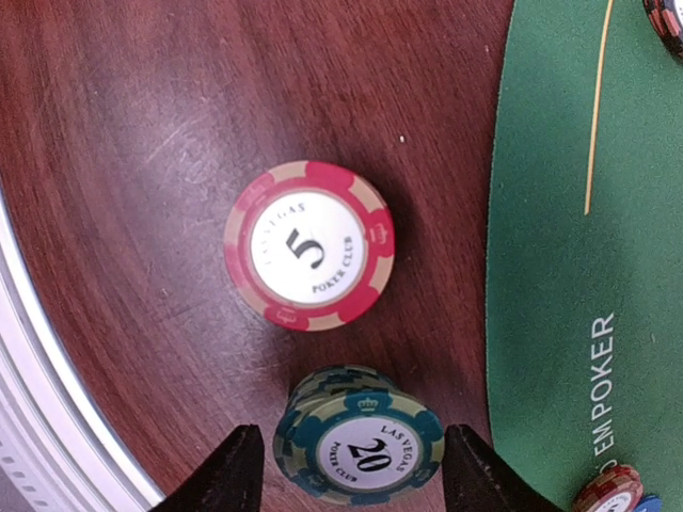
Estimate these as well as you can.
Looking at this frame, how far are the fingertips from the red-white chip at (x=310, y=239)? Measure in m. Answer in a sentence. The gap from the gripper tips to the red-white chip at (x=310, y=239) is around 0.060 m.
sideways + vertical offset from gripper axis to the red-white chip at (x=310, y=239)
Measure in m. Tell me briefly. Go 0.010 m left and 0.057 m up.
